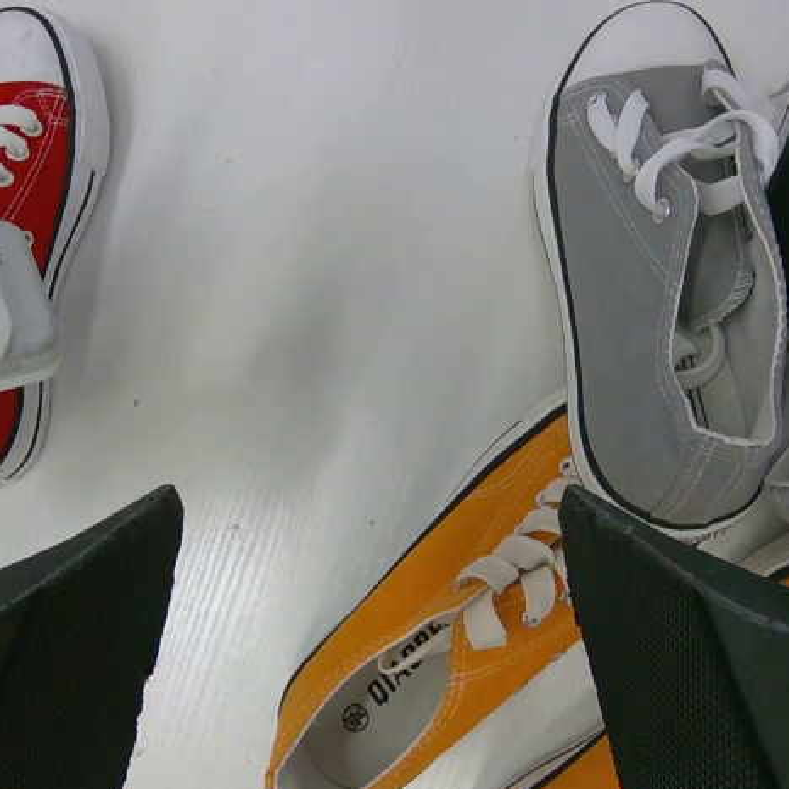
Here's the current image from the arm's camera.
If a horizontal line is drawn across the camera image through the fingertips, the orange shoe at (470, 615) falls below it.
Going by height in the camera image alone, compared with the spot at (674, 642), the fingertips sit higher.
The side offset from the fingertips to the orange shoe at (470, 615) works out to 0.04 m to the right.
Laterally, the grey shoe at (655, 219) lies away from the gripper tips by 0.10 m to the right.
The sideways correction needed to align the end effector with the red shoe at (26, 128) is 0.17 m to the left.
